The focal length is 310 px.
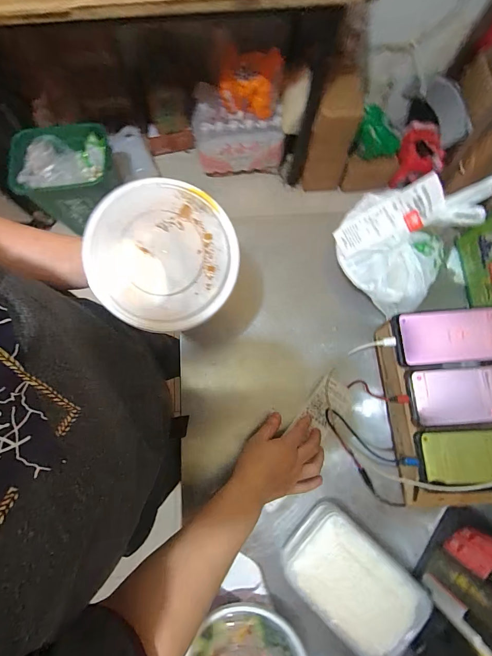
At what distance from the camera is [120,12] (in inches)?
28.88

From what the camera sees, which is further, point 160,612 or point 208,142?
point 208,142

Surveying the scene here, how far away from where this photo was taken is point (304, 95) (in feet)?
3.61

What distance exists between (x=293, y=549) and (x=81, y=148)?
1.32 m

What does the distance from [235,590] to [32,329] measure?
469 millimetres

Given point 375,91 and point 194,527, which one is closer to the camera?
point 194,527

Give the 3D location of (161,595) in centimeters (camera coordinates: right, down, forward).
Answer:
(-8.6, 26.9, 30.6)

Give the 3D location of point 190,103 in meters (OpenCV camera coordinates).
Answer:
(-0.228, -0.891, 1.258)

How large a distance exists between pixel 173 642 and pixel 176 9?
3.730ft

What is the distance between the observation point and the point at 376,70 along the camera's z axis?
1.11 meters

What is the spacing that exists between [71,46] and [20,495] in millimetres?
1555

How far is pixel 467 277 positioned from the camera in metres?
0.54

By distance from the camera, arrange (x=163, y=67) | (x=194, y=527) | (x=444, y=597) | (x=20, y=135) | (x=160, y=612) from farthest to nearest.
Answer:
(x=163, y=67) > (x=20, y=135) > (x=444, y=597) > (x=194, y=527) > (x=160, y=612)

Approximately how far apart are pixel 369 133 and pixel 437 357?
1.07 metres

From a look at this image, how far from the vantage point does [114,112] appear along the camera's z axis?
4.352 ft

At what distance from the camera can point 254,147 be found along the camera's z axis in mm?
1232

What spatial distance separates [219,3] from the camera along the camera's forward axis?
72.5 centimetres

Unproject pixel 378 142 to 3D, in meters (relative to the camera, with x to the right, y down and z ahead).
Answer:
(0.480, -0.681, 1.199)

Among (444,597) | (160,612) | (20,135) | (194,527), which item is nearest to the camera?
(160,612)

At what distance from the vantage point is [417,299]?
50.3cm

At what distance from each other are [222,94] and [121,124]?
1.758 feet

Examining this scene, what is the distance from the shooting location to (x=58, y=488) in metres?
0.19
